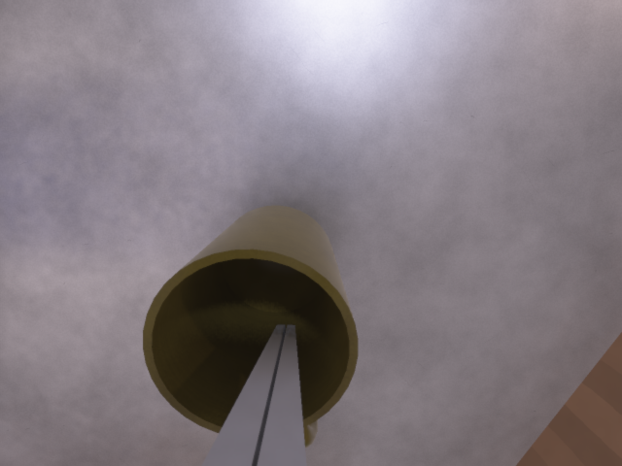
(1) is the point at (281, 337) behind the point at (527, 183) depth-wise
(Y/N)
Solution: N.
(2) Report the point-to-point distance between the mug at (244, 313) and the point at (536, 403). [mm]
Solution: 222
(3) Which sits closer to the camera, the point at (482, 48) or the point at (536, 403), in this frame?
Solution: point at (482, 48)
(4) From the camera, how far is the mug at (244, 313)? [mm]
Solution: 182
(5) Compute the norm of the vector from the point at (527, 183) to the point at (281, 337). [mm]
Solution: 172
